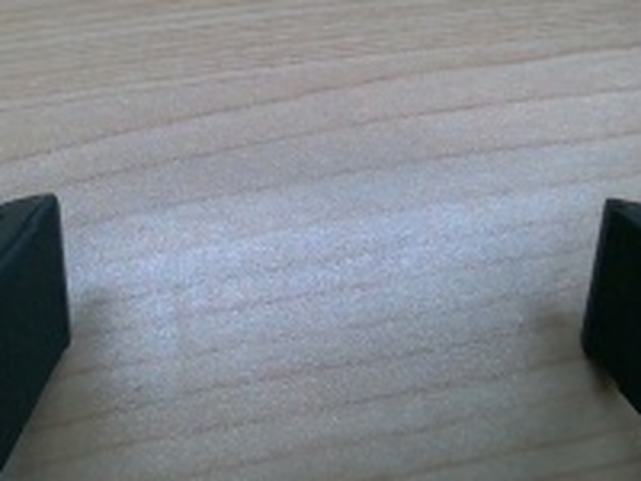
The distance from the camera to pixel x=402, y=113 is 12.4 cm.
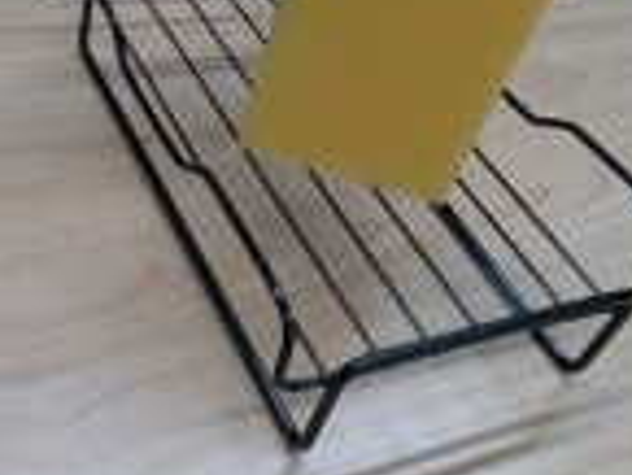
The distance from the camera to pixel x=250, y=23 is 42.2 cm.
